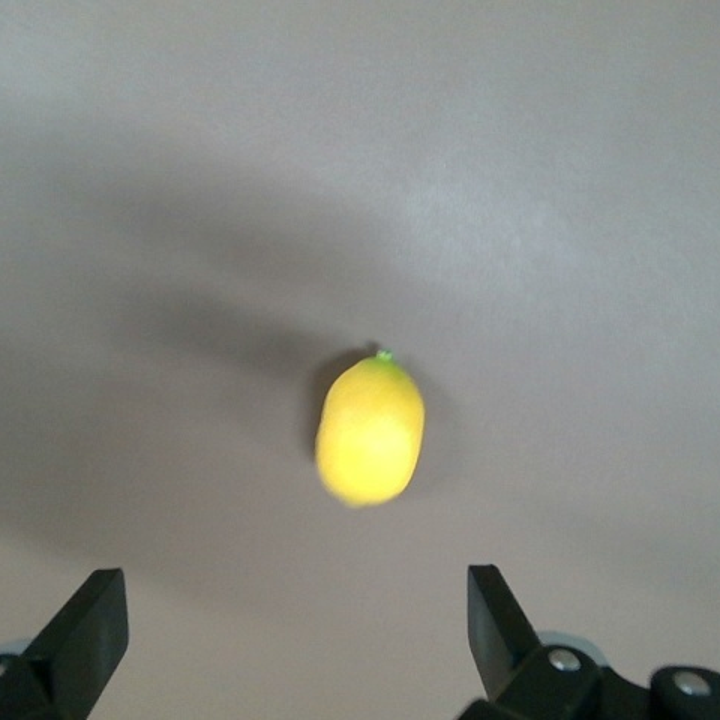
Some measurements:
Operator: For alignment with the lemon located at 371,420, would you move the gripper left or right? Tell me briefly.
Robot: To reach the lemon located at 371,420, the hand has to go right.
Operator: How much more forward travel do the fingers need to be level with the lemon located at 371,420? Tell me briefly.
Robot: The approach-axis offset between the TCP and the lemon located at 371,420 is 15.3 centimetres.
